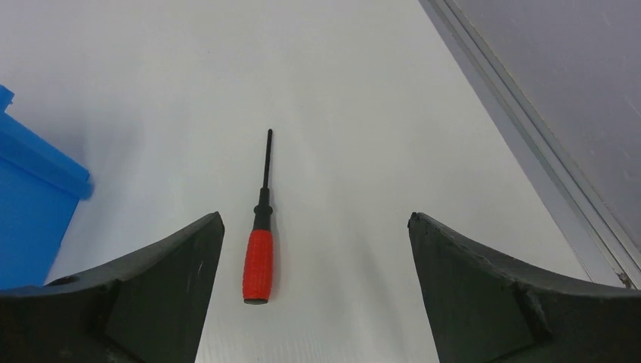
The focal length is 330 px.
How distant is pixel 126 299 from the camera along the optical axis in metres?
0.075

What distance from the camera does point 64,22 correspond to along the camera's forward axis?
420 mm

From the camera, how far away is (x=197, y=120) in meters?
0.339

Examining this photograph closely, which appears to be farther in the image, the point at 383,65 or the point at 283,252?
the point at 383,65

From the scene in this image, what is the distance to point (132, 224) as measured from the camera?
29.4cm

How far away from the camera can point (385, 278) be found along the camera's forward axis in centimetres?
26.2

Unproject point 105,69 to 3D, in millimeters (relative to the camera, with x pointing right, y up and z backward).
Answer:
(-250, 132, -379)

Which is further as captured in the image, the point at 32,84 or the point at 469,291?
the point at 32,84

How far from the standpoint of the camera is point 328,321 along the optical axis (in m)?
0.251

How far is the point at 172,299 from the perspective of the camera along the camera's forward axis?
0.098 metres

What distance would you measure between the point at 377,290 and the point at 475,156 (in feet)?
0.509

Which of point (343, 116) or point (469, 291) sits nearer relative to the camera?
point (469, 291)

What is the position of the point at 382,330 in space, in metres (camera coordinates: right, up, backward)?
(0.049, -0.112, -0.247)

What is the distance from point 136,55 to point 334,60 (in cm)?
23.6

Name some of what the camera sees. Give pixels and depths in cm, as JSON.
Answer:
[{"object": "blue bin", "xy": [31, 220], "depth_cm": 26.0}, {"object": "screwdriver", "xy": [262, 217], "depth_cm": 27.5}]

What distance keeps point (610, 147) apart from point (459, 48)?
0.621 ft

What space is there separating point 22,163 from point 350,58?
1.023 feet

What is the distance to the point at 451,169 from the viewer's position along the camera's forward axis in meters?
0.299
